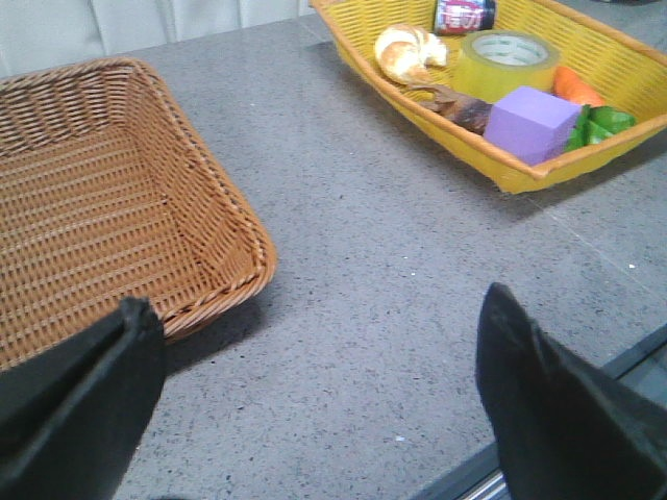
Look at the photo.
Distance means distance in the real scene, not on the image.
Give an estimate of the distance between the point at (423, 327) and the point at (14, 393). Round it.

33 cm.

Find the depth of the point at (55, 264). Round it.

39 cm.

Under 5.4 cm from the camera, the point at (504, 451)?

No.

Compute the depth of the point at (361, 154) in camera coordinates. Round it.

53 cm.

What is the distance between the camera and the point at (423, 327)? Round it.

38 cm.

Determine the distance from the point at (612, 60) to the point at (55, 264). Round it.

61 cm.

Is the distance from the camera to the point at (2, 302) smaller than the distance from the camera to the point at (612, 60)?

Yes.

